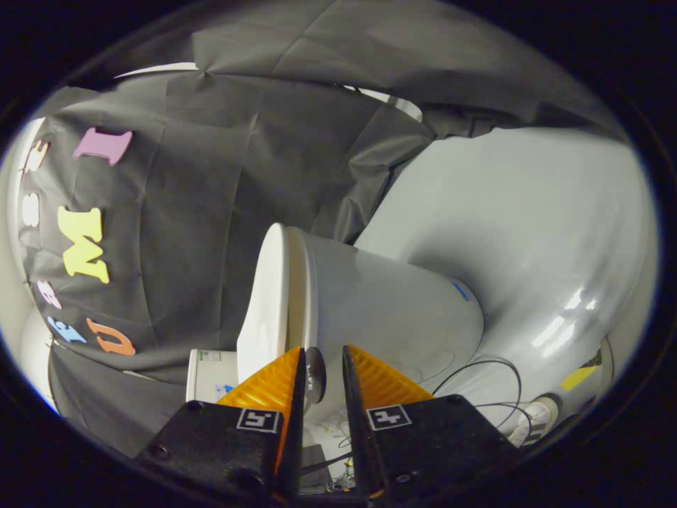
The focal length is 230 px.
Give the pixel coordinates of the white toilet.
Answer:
[388,317]

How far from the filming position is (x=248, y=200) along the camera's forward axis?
2.809 ft

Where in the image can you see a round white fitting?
[541, 413]

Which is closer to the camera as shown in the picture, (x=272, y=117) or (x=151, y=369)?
(x=272, y=117)

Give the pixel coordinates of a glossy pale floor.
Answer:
(537, 233)

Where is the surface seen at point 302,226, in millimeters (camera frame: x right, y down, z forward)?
(-160, -142, 996)

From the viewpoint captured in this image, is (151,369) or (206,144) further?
(151,369)

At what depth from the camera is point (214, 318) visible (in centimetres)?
99.9

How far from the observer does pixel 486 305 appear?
0.38 m

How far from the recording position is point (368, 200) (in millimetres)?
945

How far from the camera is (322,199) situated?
962 millimetres

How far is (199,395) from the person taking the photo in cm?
36.1

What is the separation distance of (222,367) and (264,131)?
3.012 feet

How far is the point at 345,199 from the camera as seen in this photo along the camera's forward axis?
983mm

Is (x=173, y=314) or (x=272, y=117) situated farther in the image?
(x=173, y=314)

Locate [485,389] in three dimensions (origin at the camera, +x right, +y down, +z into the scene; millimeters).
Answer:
(291, 295, 283)

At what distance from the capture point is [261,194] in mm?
871

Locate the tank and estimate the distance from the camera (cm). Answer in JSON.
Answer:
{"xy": [211, 374], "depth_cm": 44.2}

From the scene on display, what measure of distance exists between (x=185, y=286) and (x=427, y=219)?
1034 mm

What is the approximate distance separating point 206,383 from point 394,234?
30.90 inches

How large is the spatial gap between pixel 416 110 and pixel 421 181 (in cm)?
43.8
